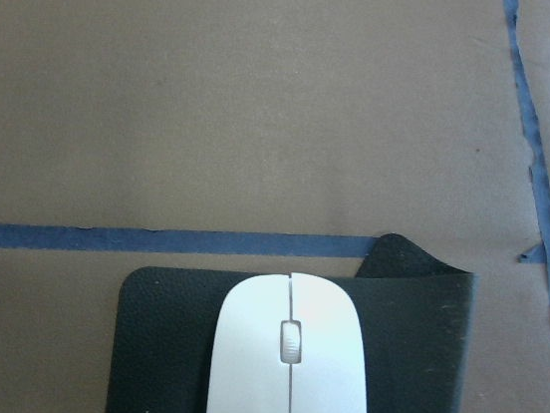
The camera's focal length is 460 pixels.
The spot at (396, 165) further away than the spot at (265, 287)? Answer: Yes
I want to know how far the spot at (20, 137) is from the spot at (276, 298). (Unit: m) Number only. Answer: 0.130
Depth to the spot at (20, 137), please. (Unit: m) Number only. Answer: 0.198
Of the spot at (150, 148) and the spot at (276, 298), which lies nearer to the camera? Answer: spot at (276, 298)
depth of the spot at (69, 50)
(Unit: m) Number only. Answer: 0.213
Compute the depth of the spot at (385, 63) in camera coordinates. (Unit: m) Number only. Answer: 0.245
